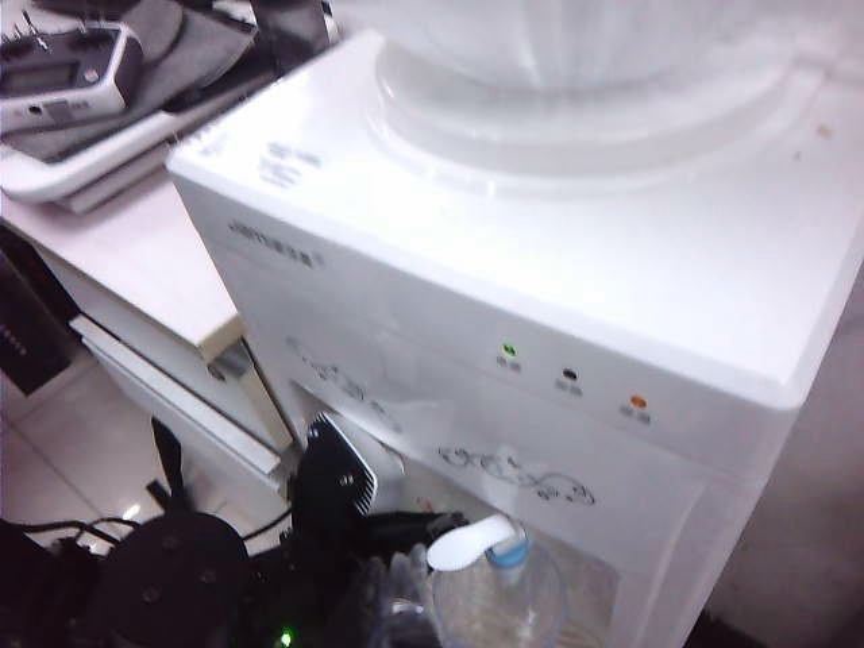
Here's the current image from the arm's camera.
Would the gripper still be short of the spot seen at (509, 551) after advancing 0.4 m in the direction it points? (Y/N) N
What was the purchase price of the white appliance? The photo cannot show that.
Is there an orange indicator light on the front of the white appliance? Yes, there is.
Which way is the spot seen at (509, 551) from the gripper, left or right? right
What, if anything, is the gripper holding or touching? The gripper is close to a clear container, but it is not clear whether it is touching it.
